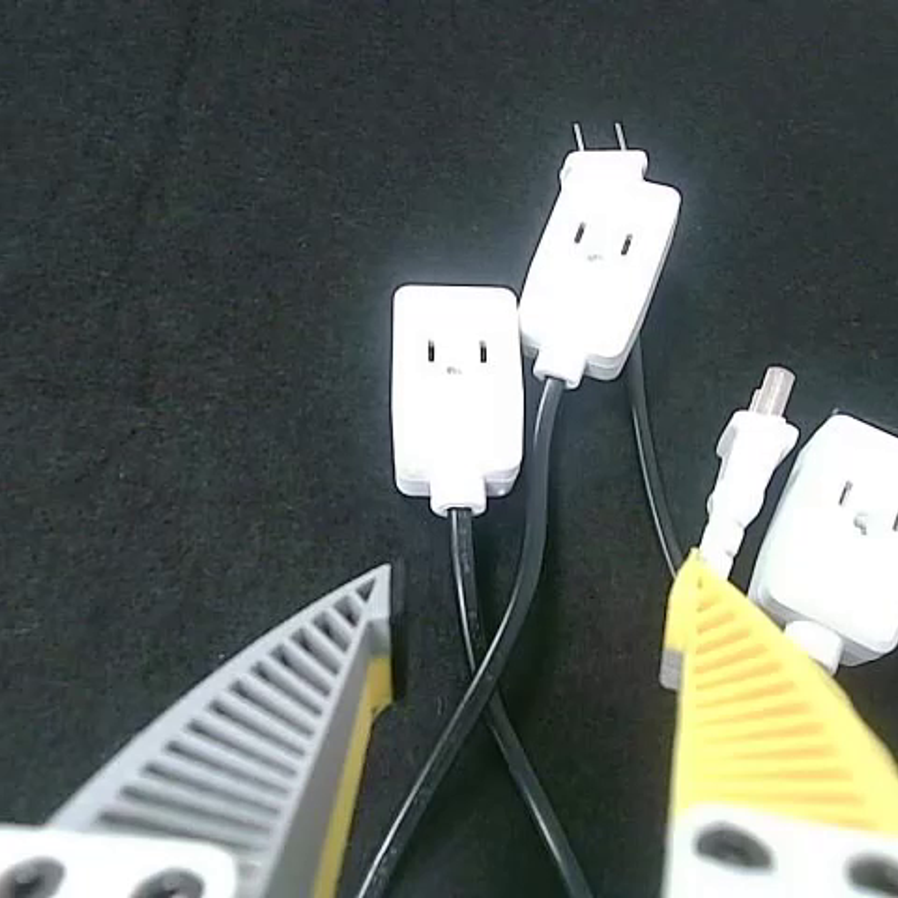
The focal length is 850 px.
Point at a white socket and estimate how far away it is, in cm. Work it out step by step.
Location: (459, 390)
Endpoints: (391, 400), (524, 400)
Apparent size = 524 − 391 = 133 px
Actual size ≈ 3.0 cm
Depth = focal length × actual size / apparent size = 850 × 3.0 / 133 = 19.2 cm
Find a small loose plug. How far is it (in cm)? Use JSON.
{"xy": [754, 440], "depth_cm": 19.0}
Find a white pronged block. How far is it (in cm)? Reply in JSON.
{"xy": [601, 260], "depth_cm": 20.6}
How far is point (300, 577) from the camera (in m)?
0.19
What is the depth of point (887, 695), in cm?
18.5
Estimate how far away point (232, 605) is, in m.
0.18
